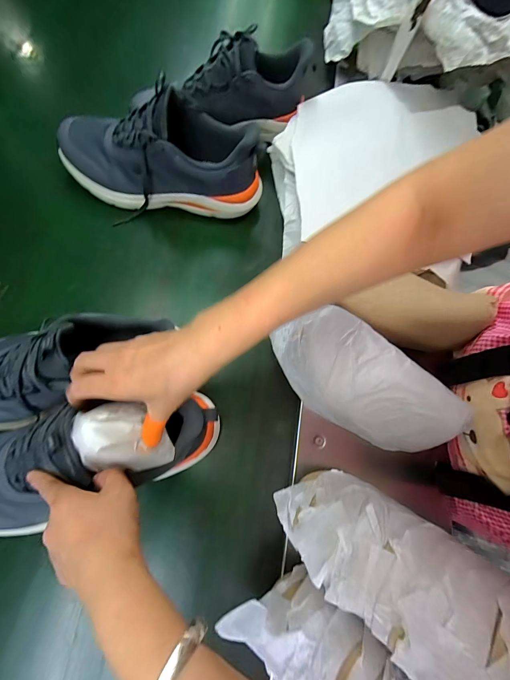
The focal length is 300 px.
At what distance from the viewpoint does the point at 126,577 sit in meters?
0.208

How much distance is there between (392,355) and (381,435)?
4.27 inches

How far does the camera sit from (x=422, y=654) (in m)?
0.207

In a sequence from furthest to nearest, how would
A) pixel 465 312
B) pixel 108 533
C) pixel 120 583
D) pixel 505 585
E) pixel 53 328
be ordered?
pixel 465 312, pixel 53 328, pixel 505 585, pixel 108 533, pixel 120 583

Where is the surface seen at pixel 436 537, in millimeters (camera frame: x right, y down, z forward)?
(174, 190, 289)

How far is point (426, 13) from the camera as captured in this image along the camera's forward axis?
48.8 centimetres

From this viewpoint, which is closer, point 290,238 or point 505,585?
point 505,585

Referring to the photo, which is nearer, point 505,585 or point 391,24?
point 505,585

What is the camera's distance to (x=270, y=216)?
54.2cm

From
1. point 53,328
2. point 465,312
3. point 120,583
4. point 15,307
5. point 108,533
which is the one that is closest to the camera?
point 120,583

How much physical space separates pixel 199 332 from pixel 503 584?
33.0cm

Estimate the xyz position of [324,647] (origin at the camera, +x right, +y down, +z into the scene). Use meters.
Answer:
(0.062, 0.275, 0.269)

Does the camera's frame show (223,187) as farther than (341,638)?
Yes

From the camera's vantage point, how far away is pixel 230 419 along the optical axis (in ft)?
1.633

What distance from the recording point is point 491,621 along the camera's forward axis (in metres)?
0.218

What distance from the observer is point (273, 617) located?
31.5 centimetres

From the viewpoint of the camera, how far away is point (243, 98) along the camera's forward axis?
0.490m

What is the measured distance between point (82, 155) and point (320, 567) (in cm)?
63.4

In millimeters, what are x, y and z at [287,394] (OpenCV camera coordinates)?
(49, 82, 452)

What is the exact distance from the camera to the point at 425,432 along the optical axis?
0.354m

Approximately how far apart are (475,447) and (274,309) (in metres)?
0.303

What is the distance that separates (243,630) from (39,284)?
0.539 meters

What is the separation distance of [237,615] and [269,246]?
50.4 centimetres
